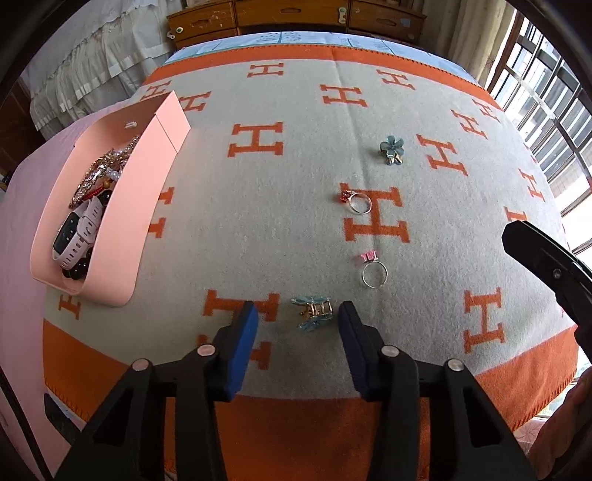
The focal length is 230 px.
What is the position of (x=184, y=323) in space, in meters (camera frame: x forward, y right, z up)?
(0.126, -0.069, -0.046)

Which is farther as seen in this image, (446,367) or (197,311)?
(197,311)

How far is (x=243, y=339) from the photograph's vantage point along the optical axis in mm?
90

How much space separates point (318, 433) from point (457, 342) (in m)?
0.107

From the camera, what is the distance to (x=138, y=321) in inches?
4.96

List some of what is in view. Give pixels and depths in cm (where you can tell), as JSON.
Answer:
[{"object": "small blue butterfly hair clip", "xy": [312, 314], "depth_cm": 12.0}, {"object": "blue flower clip", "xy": [393, 149], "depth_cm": 15.6}, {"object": "pink sheet", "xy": [18, 222]}, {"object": "red stone", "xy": [356, 200], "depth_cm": 15.2}, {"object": "pink box", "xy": [121, 222], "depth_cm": 11.8}, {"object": "white watch", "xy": [79, 231]}]

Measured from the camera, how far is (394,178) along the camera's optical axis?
159 mm

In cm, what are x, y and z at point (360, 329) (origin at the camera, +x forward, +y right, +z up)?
(9.1, 2.8, -3.4)

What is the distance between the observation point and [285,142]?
17.3cm

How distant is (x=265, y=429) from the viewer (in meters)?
0.103

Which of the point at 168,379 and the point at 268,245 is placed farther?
the point at 268,245

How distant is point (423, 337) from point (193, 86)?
0.362m

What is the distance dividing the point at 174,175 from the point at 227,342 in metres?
0.150

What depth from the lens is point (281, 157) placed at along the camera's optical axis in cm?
16.7

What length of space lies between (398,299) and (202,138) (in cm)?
20.7

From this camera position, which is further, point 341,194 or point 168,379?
point 341,194

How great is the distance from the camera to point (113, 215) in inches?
4.29

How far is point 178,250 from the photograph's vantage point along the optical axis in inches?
5.62
